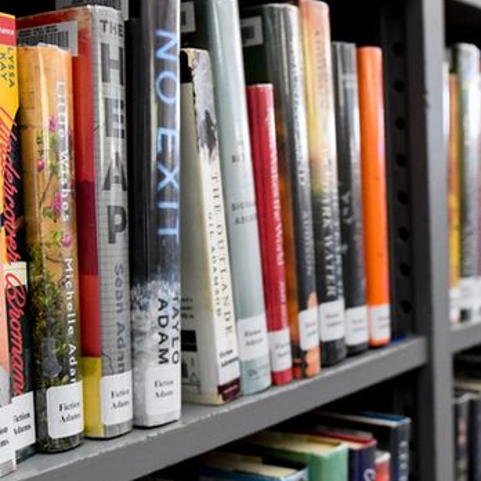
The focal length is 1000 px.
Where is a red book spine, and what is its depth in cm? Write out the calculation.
Pixel: (270, 228)
Endpoints: (259, 85), (284, 383)
Size in pixels = sqrt((284 - 259)^2 + (383 - 85)^2) = 299 px
Real size ≈ 20.0 cm
Distance = focal length * real size / size in pixels = 1000 * 20.0 / 299 = 66.9 cm
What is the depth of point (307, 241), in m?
0.699
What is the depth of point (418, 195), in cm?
83.2
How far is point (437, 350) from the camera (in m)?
0.845
